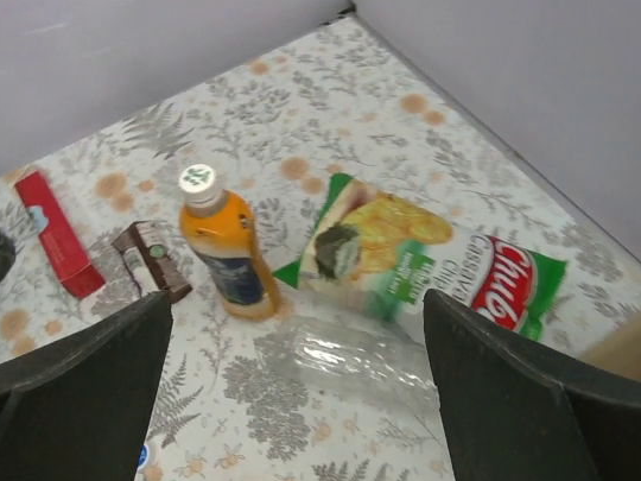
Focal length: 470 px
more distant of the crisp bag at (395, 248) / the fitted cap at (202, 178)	The crisp bag
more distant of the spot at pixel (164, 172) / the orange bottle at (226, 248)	The spot at pixel (164, 172)
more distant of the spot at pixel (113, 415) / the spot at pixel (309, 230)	The spot at pixel (309, 230)
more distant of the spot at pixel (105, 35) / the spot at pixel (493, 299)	The spot at pixel (105, 35)
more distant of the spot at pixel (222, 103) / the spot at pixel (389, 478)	The spot at pixel (222, 103)
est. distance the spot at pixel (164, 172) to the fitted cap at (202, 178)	332 millimetres
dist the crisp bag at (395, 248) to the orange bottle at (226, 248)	162 millimetres
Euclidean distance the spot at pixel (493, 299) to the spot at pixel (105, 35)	634 millimetres
